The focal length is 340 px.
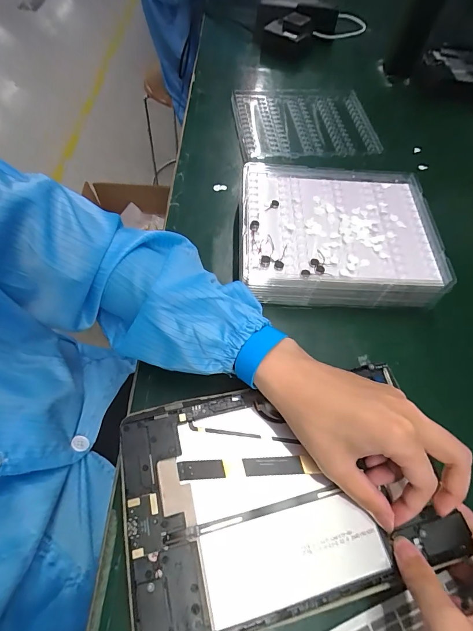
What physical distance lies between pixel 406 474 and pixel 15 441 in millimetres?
314

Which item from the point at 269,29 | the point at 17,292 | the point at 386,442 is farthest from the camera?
the point at 269,29

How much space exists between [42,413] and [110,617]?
171 millimetres

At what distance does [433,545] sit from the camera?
0.811ft

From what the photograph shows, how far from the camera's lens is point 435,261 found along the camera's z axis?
0.36m

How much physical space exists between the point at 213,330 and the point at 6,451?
20.6 centimetres

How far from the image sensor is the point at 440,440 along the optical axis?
0.771 feet

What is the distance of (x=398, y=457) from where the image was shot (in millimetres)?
224

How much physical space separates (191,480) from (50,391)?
0.17 meters

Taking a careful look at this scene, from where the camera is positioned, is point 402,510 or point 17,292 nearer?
point 402,510

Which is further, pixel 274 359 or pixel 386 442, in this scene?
pixel 274 359

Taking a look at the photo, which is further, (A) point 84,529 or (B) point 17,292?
(A) point 84,529

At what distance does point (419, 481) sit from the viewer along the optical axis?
22.7 cm

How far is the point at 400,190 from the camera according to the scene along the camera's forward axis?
0.41m

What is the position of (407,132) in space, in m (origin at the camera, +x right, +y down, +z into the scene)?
(0.305, -0.326, 0.604)

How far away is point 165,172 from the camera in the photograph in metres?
1.55

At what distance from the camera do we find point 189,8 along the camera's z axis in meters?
0.80

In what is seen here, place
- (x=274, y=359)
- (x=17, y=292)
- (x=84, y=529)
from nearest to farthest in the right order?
(x=274, y=359), (x=17, y=292), (x=84, y=529)

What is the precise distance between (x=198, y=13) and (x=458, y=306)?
866mm

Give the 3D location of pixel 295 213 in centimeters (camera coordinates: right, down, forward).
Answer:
(6.6, -11.5, 38.2)

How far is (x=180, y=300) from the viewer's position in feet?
0.86

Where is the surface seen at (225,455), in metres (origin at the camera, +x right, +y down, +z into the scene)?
(-0.009, 0.112, 0.270)

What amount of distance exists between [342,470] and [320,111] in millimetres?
561
